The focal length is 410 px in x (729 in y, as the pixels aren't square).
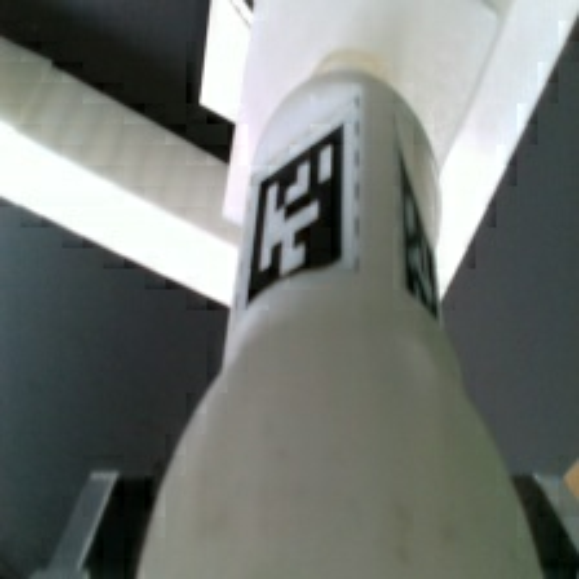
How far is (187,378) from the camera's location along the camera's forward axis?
9.69 inches

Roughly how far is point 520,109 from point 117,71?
156 mm

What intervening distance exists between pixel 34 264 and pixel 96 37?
0.090 metres

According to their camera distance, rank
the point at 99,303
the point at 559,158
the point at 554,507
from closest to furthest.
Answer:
the point at 554,507 < the point at 559,158 < the point at 99,303

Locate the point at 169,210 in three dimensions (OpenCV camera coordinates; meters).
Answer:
(-0.050, -0.017, 0.163)

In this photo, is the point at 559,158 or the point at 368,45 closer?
the point at 368,45

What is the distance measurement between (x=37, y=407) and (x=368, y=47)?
0.805 feet

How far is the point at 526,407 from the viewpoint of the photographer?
24.4cm

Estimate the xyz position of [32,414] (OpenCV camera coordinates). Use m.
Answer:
(-0.169, 0.047, 0.265)

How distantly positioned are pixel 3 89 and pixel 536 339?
10.19 inches

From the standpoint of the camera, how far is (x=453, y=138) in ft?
0.467

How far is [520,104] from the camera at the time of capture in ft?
0.451

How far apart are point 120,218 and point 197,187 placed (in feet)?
0.103

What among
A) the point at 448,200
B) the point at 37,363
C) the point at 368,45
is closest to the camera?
the point at 368,45

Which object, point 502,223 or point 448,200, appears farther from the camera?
point 502,223

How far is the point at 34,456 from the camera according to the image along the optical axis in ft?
0.930

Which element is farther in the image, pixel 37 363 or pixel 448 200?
pixel 37 363

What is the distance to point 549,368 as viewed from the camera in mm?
231

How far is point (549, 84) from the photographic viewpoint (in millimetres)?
168

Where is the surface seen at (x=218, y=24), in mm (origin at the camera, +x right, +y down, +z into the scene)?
(-29, -56, 157)

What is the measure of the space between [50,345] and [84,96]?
10.8 cm

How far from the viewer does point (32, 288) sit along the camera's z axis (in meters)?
0.222

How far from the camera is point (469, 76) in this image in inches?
5.26
